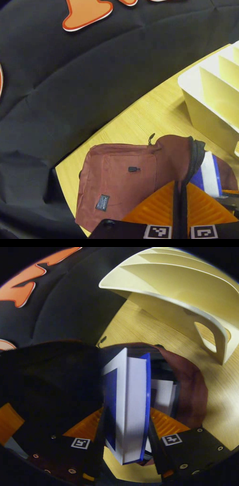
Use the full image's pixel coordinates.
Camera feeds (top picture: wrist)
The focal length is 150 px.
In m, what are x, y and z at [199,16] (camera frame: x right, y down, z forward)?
(0.237, -0.433, 0.372)

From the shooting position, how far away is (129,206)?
30.7 centimetres

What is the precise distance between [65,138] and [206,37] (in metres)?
0.72

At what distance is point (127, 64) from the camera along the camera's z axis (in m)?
0.44

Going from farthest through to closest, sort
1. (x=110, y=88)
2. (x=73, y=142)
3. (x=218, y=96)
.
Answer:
(x=73, y=142), (x=110, y=88), (x=218, y=96)

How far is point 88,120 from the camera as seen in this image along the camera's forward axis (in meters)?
0.53

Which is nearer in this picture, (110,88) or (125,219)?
(125,219)

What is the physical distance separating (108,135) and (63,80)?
294 millimetres

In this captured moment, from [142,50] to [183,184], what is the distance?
1.410ft

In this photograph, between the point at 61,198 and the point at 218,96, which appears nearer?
the point at 218,96

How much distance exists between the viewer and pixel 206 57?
0.57 meters

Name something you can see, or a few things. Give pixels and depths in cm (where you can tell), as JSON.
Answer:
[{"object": "schoolbag", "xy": [135, 172], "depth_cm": 35.3}, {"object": "desk", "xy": [156, 116], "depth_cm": 52.4}, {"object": "bookshelf", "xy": [237, 88]}]

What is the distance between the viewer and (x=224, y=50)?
0.32m

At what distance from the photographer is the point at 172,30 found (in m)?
0.40

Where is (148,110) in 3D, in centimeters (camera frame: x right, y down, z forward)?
(10.8, -4.1, 56.2)

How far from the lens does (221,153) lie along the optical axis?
0.33m

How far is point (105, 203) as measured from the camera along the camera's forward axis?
0.33m

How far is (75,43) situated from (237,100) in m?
0.42
